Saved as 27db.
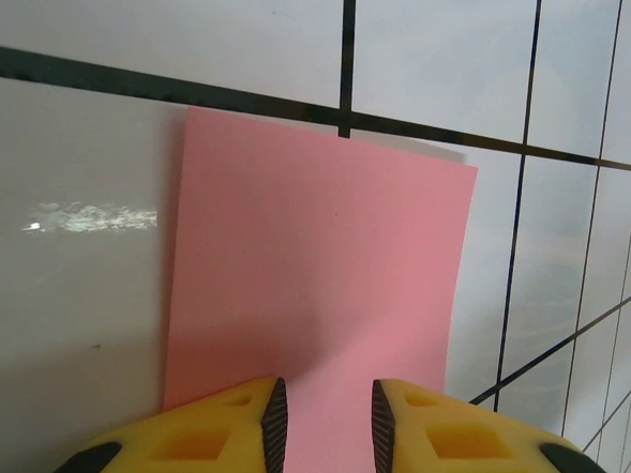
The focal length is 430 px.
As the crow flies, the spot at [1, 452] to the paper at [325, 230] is 7.0 centimetres.
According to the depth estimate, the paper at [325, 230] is 10.0 centimetres from the camera.
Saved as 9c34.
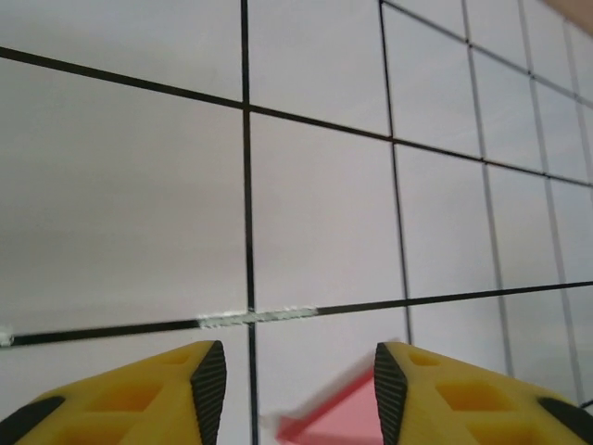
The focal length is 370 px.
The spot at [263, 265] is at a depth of 17.0 centimetres.
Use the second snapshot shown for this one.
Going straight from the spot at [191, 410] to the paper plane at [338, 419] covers 12.7 centimetres.
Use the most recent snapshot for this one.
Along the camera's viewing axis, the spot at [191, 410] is 7.3 centimetres out.
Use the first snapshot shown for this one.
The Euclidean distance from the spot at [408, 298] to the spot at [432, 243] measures 1.9 centimetres.
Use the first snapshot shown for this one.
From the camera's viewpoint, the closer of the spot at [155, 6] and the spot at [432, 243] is the spot at [155, 6].
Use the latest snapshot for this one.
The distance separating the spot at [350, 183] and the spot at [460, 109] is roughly 13.3 centimetres.
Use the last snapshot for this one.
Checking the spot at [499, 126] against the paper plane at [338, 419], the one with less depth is the paper plane at [338, 419].
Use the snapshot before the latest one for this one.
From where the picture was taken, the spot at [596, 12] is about 19.8 centimetres away.
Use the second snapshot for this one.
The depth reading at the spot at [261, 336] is 16.4 centimetres.
